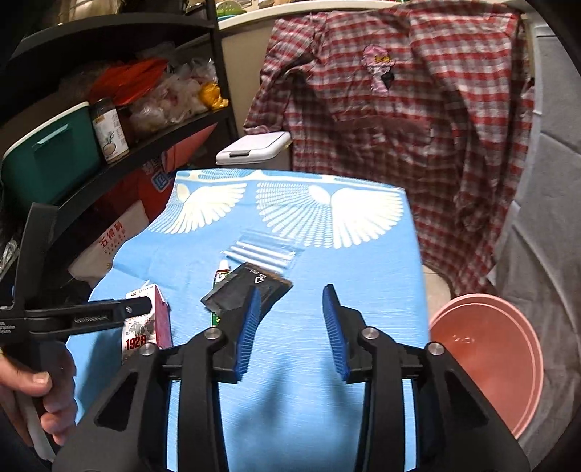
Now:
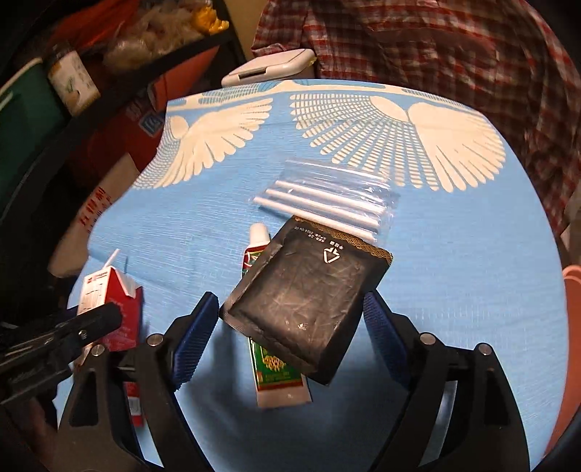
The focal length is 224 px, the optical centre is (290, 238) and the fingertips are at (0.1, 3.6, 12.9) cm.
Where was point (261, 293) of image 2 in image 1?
[224, 293]
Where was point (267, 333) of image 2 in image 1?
[221, 309]
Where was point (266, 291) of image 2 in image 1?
[224, 291]
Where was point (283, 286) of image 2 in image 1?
[234, 290]
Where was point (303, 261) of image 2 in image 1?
[245, 281]
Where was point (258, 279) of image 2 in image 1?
[222, 288]
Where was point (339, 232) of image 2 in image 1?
[265, 270]
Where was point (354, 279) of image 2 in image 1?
[267, 291]
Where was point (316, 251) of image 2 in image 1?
[252, 277]
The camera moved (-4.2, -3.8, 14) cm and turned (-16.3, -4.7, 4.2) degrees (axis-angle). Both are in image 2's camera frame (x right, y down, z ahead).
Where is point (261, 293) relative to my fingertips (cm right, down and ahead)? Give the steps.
In image 1: (224, 293)
Lens distortion: too large to triangulate
Depth ≈ 12.4 cm
Right of the camera = (x − centre x) × depth ÷ focal length = (261 − 290) × 12.4 ÷ 224 = -1.6 cm
Down from the camera = (y − centre y) × depth ÷ focal length = (293 − 238) × 12.4 ÷ 224 = 3.0 cm
From the fingertips = (right, down, depth) − fingertips = (-1.6, 3.0, 12.4) − (0.1, 3.6, 12.9) = (-1.7, -0.6, -0.5) cm
Between the fingers? yes
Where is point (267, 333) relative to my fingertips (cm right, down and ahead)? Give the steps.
In image 1: (221, 309)
Lens distortion: small
With the camera's turn undone = (221, 309) rotated by (16.3, 4.7, -4.2) degrees = (246, 246)
Shift in y = 246 − 333 = -87 px
Pixels from centre = 246 − 238 = 8 px
Depth = (focal length × move down − pixels from centre × move ahead) ÷ shift = (224 × (-3.8) − 8 × 14) ÷ (-87) = (-851.2 − 112) ÷ (-87) = -963.2 ÷ (-87) = 11.1 cm
Right of the camera ≈ -1.2 cm
Down from the camera ≈ 5.1 cm
From the fingertips = (right, down, depth) − fingertips = (-1.2, 5.1, 11.1) − (0.1, 3.6, 12.9) = (-1.3, 1.5, -1.8) cm
Between the fingers? yes
